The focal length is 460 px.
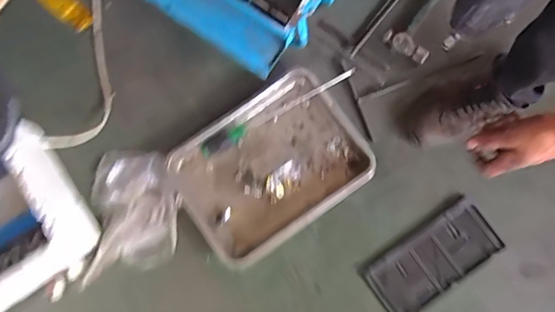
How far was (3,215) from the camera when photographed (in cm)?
101.0

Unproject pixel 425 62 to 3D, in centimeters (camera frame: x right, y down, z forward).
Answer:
(32.4, -20.4, 100.2)

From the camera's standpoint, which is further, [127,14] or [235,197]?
[127,14]

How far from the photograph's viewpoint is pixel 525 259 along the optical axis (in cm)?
94.4

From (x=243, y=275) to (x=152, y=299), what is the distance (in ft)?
0.634

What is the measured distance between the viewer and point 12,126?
36.36 inches

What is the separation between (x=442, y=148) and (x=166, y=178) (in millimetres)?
593

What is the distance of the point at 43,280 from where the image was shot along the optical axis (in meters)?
0.943

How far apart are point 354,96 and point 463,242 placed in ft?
1.258

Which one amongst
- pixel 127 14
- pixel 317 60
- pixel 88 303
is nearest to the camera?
pixel 88 303

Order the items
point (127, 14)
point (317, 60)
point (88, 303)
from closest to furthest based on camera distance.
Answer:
point (88, 303)
point (317, 60)
point (127, 14)

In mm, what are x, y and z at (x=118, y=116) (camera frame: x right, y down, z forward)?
(-346, -86, 997)

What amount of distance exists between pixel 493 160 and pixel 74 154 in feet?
2.583

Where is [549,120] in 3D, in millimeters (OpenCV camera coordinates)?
(312, -41, 526)

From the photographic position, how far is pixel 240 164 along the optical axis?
39.58 inches

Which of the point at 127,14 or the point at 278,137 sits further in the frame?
the point at 127,14

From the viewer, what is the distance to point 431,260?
95.7 cm

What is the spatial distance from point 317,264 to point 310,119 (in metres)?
0.316

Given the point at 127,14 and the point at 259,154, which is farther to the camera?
the point at 127,14

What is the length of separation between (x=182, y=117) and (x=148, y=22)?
37.6 cm

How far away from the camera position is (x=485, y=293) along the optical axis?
3.087 ft

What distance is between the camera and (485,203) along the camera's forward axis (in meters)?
0.963

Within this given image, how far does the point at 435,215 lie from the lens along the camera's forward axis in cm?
97.5
